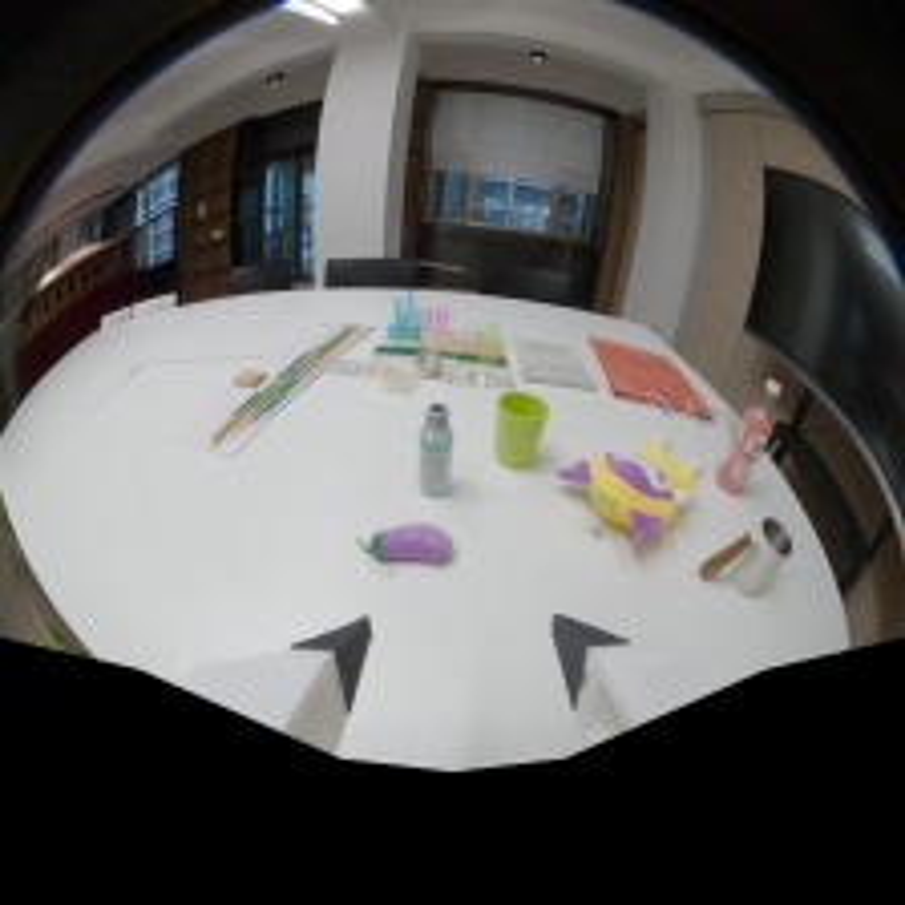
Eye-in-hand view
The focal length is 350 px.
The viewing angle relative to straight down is 51°.
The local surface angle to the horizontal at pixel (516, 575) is 0°.
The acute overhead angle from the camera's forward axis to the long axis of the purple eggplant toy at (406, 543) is 86°.
